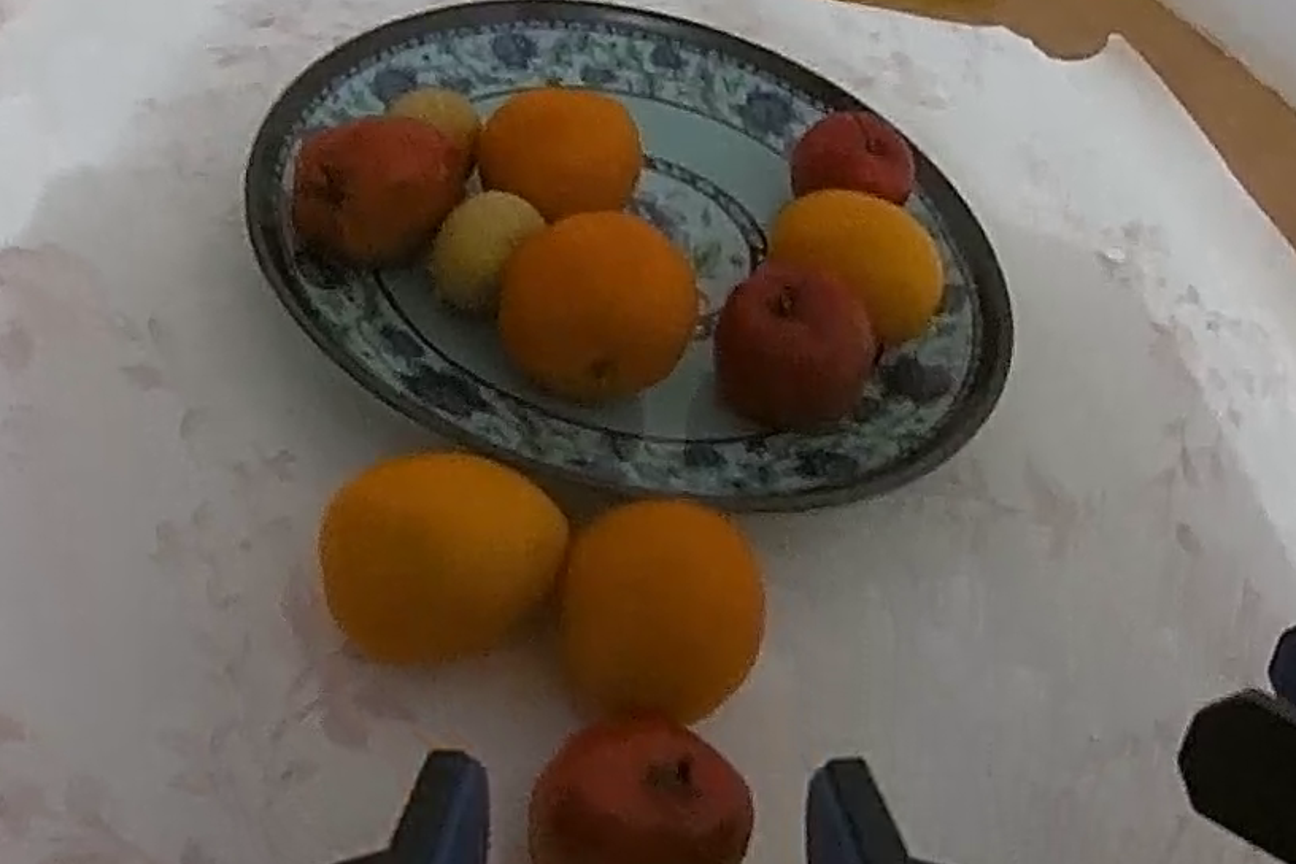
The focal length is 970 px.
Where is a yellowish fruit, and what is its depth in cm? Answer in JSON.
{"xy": [437, 553], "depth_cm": 13.5}
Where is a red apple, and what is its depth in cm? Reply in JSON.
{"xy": [640, 818], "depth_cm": 12.0}
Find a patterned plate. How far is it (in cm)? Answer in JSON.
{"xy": [720, 108], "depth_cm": 25.4}
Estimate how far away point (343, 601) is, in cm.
13.6
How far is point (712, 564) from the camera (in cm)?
14.4
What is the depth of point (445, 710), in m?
0.15
